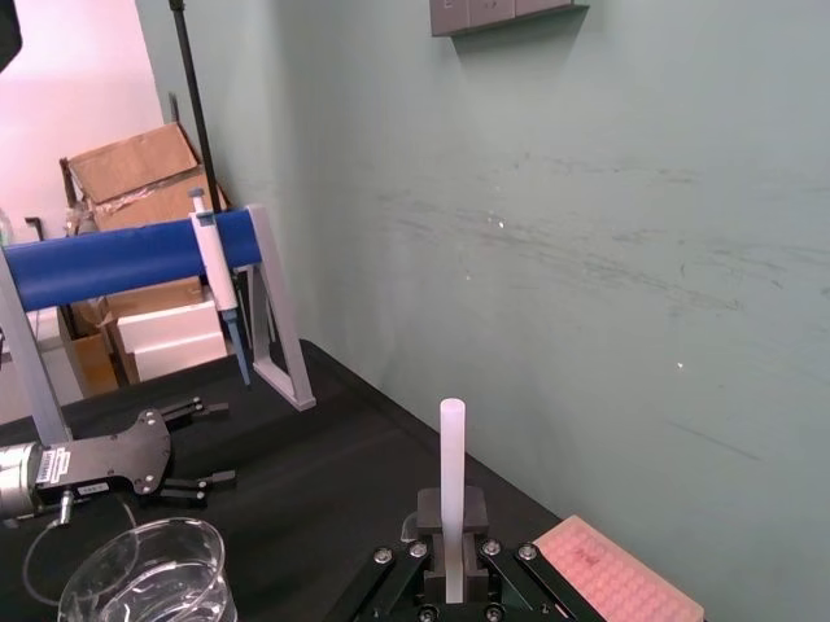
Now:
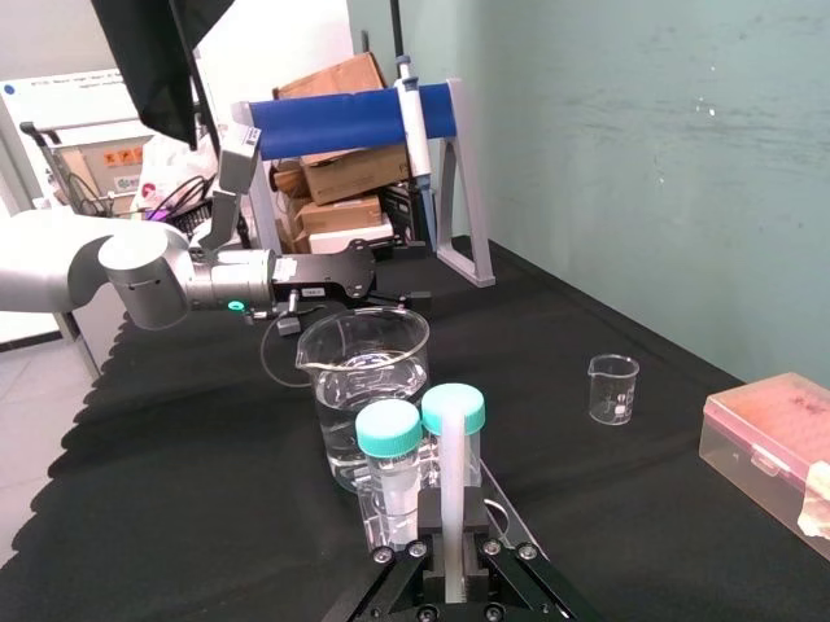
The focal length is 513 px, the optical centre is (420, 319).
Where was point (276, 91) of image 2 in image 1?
[65, 162]
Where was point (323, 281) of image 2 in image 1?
[105, 476]
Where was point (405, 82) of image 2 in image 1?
[199, 216]
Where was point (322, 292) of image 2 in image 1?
[105, 486]
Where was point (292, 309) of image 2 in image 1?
[64, 519]
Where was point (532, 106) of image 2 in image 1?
[347, 196]
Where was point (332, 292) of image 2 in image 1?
[118, 485]
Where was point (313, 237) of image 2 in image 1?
[122, 321]
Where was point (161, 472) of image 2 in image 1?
out of view
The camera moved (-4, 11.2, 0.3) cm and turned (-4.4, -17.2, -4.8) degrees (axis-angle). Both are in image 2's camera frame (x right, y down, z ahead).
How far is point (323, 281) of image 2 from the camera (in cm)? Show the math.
Match in image 1: (105, 476)
Lens distortion: small
Without the rotation = (105, 476) rotated by (4.4, 17.2, 4.8) degrees = (284, 400)
Disparity in y = 400 - 281 = 119 px
Pixels from centre = 400 - 319 = 81 px
Depth = (focal length × move down - pixels from centre × move ahead) / disparity = (513 × 11.2 - 81 × 0.3) / 119 = (5745.6 - 24.3) / 119 = 5721.3 / 119 = 48.1 cm
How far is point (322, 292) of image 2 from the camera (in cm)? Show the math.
Match in image 1: (105, 486)
Lens distortion: small
Without the rotation = (105, 486) rotated by (4.4, 17.2, 4.8) degrees = (283, 409)
Disparity in y = 409 - 292 = 117 px
Pixels from centre = 409 - 319 = 90 px
Depth = (focal length × move down - pixels from centre × move ahead) / disparity = (513 × 11.2 - 90 × 0.3) / 117 = (5745.6 - 27) / 117 = 5718.6 / 117 = 48.9 cm
